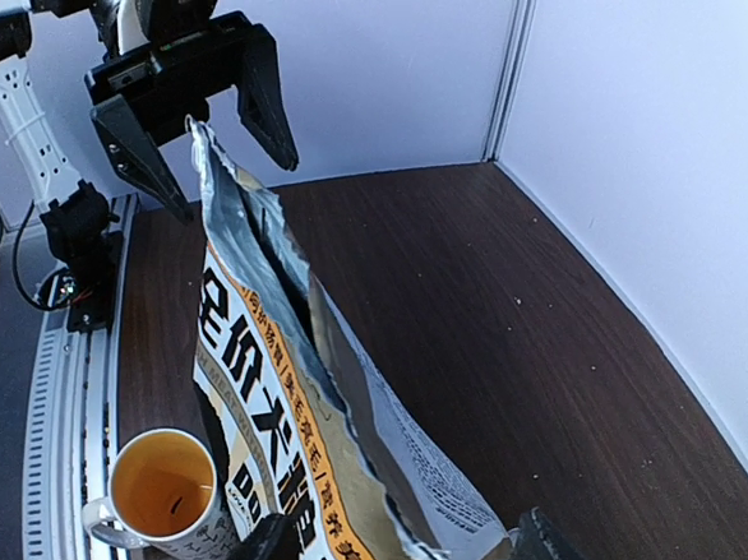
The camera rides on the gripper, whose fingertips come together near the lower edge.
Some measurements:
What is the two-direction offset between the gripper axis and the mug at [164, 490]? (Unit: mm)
212 mm left; 197 mm down
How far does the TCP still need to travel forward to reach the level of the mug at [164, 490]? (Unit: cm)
Around 16.7 cm
